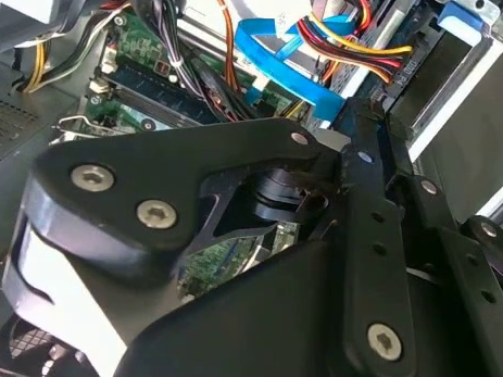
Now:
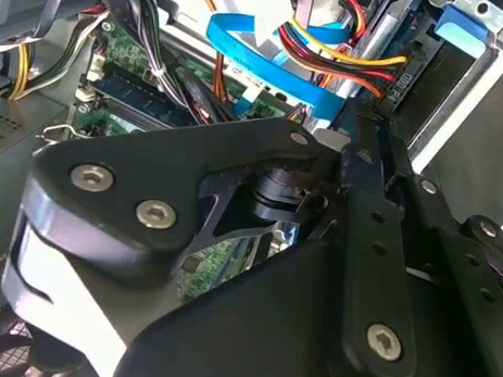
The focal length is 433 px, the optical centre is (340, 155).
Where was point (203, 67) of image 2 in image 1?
[212, 59]
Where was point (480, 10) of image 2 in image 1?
[478, 5]
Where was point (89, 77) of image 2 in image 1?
[104, 69]
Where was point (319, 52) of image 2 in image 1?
[337, 43]
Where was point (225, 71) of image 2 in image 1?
[235, 63]
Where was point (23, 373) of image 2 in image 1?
[47, 351]
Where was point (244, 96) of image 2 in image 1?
[254, 85]
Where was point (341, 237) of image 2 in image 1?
on the gripper
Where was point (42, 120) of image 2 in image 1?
[56, 111]
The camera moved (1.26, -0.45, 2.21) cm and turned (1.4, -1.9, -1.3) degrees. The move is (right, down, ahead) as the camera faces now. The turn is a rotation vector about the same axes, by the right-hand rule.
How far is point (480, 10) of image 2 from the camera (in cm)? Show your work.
Same point in image 1: (478, 5)
Lens distortion: small
With the camera's turn undone = (478, 5) rotated by (-1.4, 1.9, 1.3) degrees = (496, 18)
Parallax in x = 496 - 480 = 16 px
Pixels from centre = 496 - 340 = 156 px
Depth = (focal length * move right - pixels from centre * move ahead) / parallax = (433 * 1.26 - 156 * 2.21) / 16 = (545.58 - 344.76) / 16 = 200.82 / 16 = 12.6 cm
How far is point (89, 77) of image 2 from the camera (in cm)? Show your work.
Same point in image 1: (104, 69)
Lens distortion: small
With the camera's turn undone = (104, 69) rotated by (-1.4, 1.9, 1.3) degrees = (125, 76)
Parallax in x = 125 - 89 = 36 px
Pixels from centre = 125 - 340 = -215 px
Depth = (focal length * move right - pixels from centre * move ahead) / parallax = (433 * 1.26 - (-215) * 2.21) / 36 = (545.58 - (-475.15)) / 36 = 1020.73 / 36 = 28.4 cm
